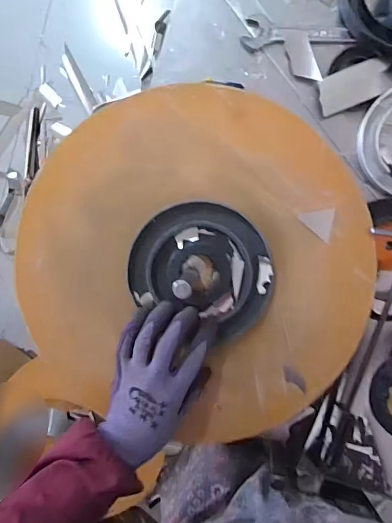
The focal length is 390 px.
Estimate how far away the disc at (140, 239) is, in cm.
43.7
